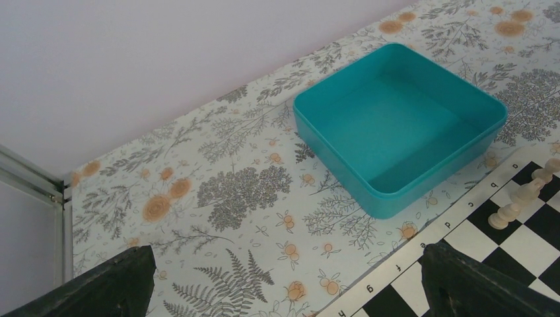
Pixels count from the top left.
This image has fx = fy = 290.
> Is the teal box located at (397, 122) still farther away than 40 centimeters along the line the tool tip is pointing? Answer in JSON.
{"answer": false}
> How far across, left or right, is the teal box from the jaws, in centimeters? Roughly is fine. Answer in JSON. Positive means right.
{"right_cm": 15}
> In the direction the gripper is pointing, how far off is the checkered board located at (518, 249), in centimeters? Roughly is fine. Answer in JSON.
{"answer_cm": 15}
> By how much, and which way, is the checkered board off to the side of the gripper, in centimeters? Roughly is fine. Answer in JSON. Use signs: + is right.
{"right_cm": 23}
